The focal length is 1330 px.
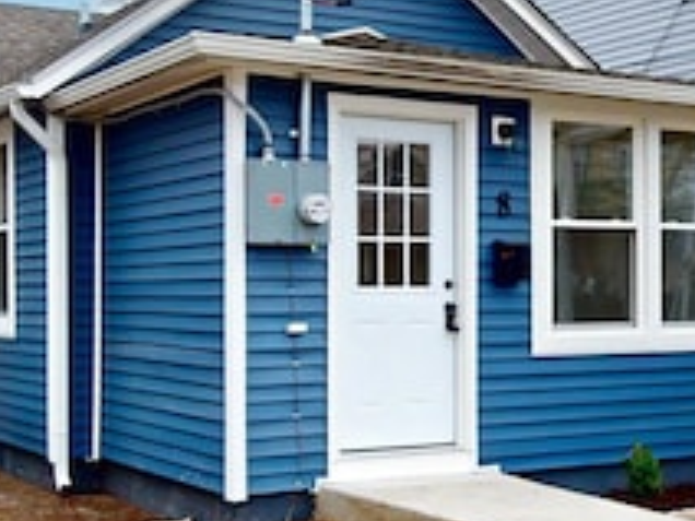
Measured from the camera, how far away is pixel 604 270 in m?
8.48

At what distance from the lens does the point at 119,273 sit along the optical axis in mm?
8333

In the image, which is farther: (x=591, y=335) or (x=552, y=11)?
(x=552, y=11)

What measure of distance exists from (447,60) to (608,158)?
5.25 feet

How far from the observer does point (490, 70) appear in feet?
24.7

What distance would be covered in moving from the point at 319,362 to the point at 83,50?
276 cm

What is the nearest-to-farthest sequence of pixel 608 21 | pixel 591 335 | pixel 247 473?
pixel 247 473 → pixel 591 335 → pixel 608 21

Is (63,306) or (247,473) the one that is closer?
(247,473)

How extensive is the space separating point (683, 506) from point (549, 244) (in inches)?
68.5

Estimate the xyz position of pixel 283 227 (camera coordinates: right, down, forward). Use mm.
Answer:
(-342, -175, 7029)

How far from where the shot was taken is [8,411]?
9.51 m

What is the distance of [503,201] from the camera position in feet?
26.1

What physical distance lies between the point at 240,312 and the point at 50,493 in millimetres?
2603

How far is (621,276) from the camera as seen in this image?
854cm

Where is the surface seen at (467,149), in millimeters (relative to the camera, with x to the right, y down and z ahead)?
(698, -657, 7827)

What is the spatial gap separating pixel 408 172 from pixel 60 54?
2900 mm

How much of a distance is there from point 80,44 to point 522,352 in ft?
11.5

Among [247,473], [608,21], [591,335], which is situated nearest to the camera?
[247,473]

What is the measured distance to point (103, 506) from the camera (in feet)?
27.1

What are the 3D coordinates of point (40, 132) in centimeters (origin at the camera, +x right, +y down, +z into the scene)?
(-196, -82, 839)

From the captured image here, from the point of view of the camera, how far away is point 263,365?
7068mm

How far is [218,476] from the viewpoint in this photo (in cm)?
708
